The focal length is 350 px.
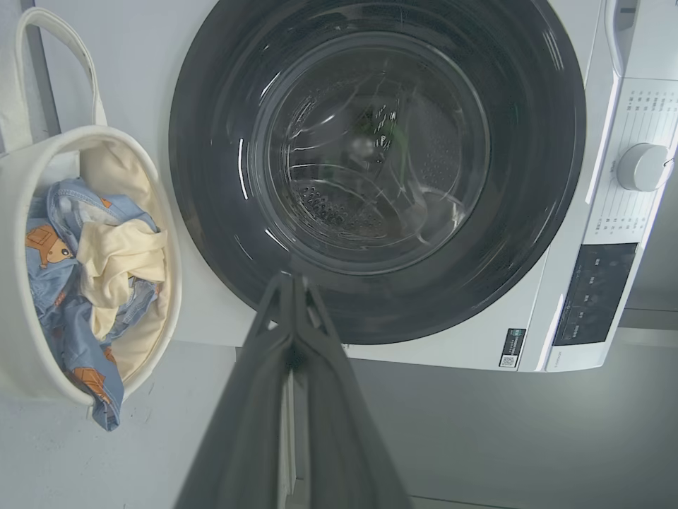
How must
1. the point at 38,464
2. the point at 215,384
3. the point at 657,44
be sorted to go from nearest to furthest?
the point at 657,44, the point at 38,464, the point at 215,384

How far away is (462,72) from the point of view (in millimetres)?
405

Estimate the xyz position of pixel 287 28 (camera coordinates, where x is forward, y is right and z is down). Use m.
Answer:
(0.388, -0.059, -0.263)

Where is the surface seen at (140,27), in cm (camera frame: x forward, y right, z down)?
(40.6, -25.5, -29.4)

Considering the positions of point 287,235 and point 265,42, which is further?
point 287,235

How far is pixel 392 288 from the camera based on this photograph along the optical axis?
48.6cm

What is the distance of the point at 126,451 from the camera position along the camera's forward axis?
0.713 m

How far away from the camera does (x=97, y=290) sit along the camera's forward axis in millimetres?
358

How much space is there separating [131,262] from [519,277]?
45.5 cm

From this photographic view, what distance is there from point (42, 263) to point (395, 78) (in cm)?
44.3

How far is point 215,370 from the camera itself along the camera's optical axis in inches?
45.92

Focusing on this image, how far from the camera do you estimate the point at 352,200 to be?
485mm

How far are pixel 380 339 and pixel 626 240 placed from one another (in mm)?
330

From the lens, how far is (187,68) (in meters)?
0.391

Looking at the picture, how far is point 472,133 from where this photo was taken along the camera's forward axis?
434 millimetres

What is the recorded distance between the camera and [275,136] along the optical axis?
46.5cm

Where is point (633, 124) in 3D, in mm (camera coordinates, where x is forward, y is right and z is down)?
(396, 325, -144)

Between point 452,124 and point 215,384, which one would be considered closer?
point 452,124

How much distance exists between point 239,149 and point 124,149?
0.464 feet

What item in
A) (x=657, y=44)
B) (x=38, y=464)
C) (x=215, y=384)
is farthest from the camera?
(x=215, y=384)

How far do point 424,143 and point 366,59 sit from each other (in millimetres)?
126

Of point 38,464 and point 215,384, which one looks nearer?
point 38,464

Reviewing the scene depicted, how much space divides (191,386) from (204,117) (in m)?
0.861
